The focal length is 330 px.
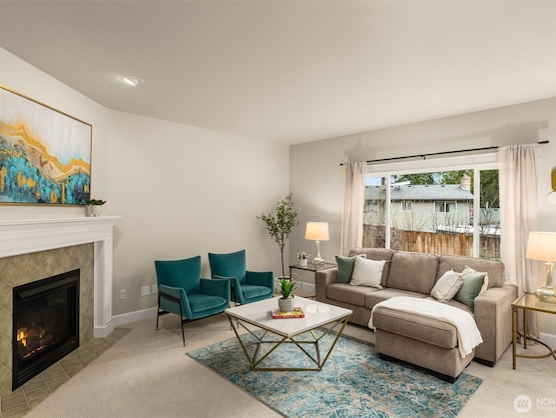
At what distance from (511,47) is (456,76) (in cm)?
56

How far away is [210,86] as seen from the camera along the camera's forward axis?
3309 millimetres

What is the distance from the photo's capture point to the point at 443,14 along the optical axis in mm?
2061

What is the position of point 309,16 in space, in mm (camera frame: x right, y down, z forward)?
(203, -1215, 2097)

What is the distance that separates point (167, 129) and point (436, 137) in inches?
144

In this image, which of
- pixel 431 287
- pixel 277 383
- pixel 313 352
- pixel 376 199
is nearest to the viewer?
pixel 277 383

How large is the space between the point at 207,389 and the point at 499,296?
2.86 meters

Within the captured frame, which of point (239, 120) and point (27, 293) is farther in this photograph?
point (239, 120)

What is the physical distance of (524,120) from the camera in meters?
3.74

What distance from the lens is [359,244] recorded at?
17.0 feet

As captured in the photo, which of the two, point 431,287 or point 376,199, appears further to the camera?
point 376,199

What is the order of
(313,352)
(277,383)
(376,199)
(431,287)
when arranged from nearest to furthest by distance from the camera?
(277,383), (313,352), (431,287), (376,199)

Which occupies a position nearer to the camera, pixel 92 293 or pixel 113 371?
pixel 113 371

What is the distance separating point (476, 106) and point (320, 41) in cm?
250

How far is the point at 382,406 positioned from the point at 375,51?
8.80 ft

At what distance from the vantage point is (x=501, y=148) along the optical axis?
3.83 meters

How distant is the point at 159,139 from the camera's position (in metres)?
4.51

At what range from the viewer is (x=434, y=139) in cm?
446

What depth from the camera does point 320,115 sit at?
4.31m

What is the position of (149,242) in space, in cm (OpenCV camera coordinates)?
(-170, 44, 443)

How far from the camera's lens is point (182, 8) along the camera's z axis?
80.0 inches

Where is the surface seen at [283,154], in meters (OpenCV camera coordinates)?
(0.12, -1.02, 6.23)

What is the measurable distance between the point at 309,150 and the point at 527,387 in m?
4.38
